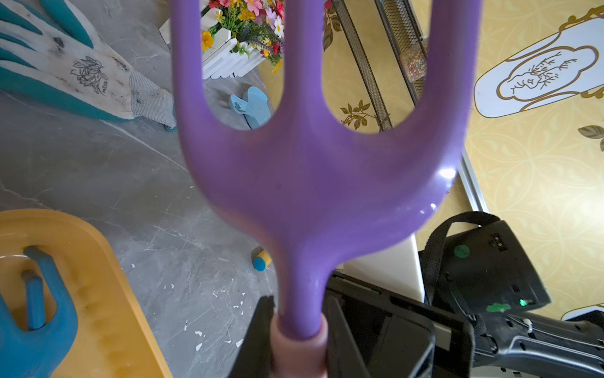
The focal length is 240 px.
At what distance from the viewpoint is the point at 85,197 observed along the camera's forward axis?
239 millimetres

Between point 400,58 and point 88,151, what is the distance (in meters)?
0.570

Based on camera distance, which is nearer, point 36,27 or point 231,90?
point 36,27

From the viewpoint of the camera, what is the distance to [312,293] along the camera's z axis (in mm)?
69

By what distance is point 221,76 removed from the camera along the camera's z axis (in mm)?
506

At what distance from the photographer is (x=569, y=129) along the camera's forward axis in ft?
1.719

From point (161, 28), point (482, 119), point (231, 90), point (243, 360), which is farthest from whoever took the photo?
point (482, 119)

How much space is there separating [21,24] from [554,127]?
0.888 meters

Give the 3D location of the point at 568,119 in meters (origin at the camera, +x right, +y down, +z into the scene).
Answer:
(0.573, -0.142, 0.522)

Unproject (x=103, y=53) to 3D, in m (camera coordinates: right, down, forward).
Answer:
(-0.251, -0.159, 0.279)

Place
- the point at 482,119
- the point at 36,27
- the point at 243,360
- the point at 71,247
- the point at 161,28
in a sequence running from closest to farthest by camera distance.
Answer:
the point at 243,360 → the point at 71,247 → the point at 36,27 → the point at 161,28 → the point at 482,119

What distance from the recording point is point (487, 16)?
53.2 cm

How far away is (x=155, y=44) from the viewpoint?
0.377 metres

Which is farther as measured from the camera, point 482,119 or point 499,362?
point 482,119

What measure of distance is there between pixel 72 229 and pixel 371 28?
710 millimetres

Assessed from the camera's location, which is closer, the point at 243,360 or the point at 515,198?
the point at 243,360

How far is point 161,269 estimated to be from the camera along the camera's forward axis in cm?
28.4

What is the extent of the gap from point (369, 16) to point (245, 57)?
366mm

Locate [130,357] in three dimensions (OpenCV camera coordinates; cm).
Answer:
(-15.2, 13.9, 20.9)

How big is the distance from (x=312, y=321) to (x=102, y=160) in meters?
0.308

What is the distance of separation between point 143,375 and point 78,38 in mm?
349

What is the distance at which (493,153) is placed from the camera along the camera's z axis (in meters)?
0.580

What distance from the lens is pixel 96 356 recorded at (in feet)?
0.693
